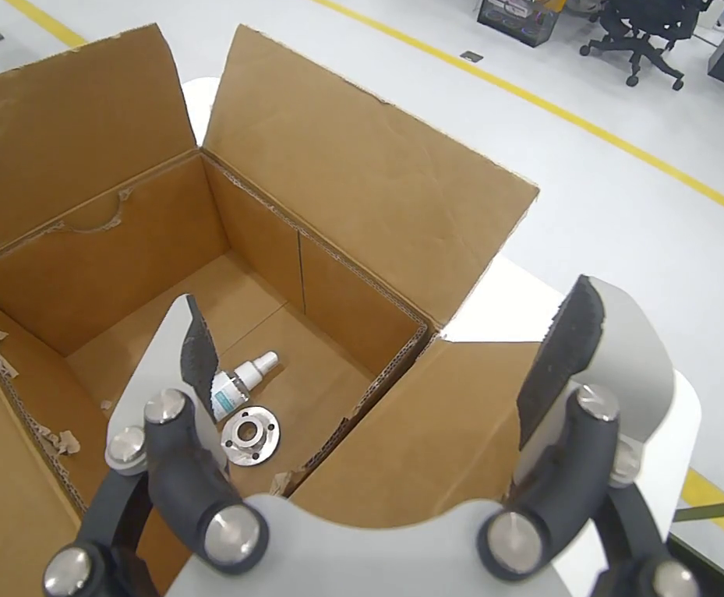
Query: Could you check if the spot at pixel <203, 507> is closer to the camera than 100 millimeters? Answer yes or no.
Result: Yes
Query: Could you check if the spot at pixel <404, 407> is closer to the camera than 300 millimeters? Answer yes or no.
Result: Yes
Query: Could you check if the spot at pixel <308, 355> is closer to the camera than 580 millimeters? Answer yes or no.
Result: Yes
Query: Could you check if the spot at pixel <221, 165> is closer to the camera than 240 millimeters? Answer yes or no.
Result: No
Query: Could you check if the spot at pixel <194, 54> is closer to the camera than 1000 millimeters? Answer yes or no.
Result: No
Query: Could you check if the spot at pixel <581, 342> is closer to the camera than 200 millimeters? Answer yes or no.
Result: Yes
